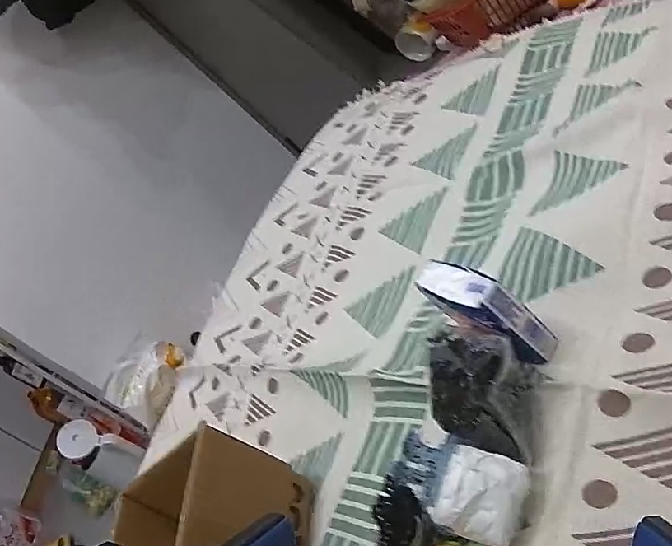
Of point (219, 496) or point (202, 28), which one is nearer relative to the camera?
point (219, 496)

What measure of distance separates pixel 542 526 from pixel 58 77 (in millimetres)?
1597

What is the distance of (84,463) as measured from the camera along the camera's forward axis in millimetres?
1493

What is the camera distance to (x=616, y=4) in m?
0.515

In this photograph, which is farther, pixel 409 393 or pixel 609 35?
pixel 609 35

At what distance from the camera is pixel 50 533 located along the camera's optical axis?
2.037 meters

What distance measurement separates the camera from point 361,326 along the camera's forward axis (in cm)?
49.2

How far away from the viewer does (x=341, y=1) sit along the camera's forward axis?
0.849 metres

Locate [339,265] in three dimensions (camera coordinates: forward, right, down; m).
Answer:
(0.578, 0.003, -0.007)

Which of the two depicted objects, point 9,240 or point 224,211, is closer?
point 9,240

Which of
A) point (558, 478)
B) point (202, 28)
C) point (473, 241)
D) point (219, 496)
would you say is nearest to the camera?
point (558, 478)

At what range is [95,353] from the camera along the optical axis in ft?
4.850

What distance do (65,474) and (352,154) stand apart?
1.588 meters

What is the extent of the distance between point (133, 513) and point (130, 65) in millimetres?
1418

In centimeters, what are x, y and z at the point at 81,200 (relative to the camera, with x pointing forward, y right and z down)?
(148.9, -65.8, -20.3)

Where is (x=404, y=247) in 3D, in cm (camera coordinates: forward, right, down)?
(50.8, 5.6, -2.1)

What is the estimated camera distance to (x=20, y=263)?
138.5 cm

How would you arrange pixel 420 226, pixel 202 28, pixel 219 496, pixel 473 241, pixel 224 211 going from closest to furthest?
pixel 219 496 → pixel 473 241 → pixel 420 226 → pixel 202 28 → pixel 224 211

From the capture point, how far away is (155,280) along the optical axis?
5.217ft

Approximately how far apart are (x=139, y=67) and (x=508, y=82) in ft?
4.362

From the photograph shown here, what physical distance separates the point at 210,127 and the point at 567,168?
4.767 feet

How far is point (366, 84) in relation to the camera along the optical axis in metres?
0.870

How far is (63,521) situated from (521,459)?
2.188 meters
